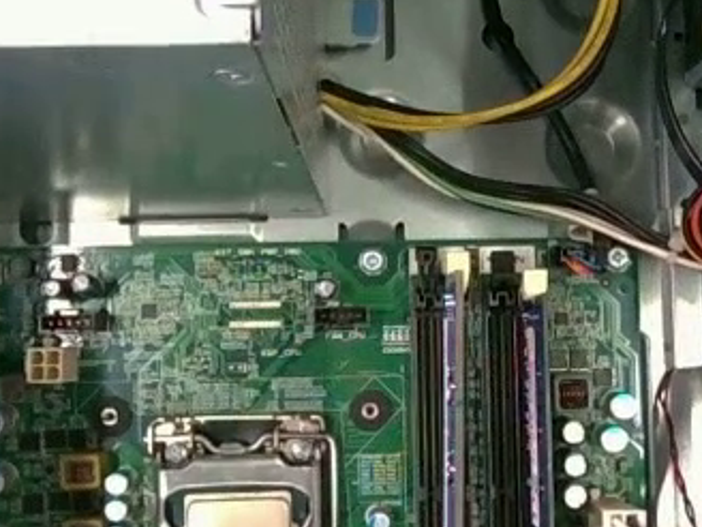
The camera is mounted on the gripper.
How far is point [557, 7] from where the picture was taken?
Approximately 10.6 inches
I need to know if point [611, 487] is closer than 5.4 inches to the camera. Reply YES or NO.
NO
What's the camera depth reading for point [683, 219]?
Approximately 9.0 inches
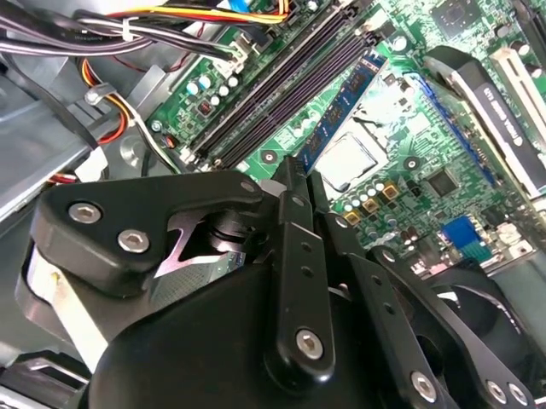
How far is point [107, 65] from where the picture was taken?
Approximately 9.4 inches
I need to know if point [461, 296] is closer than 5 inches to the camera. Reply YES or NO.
NO
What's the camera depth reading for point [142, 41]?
Approximately 6.9 inches
